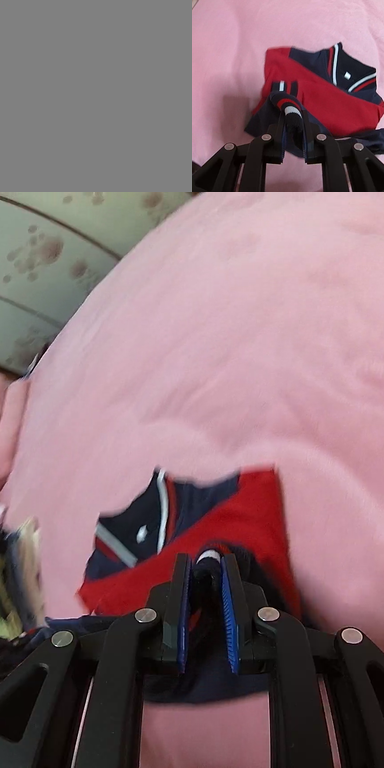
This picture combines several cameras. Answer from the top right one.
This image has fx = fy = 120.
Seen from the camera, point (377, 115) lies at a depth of 9.0 in.
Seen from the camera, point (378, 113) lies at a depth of 9.1 in.
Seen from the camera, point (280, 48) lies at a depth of 8.2 in.
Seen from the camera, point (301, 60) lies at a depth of 8.4 in.
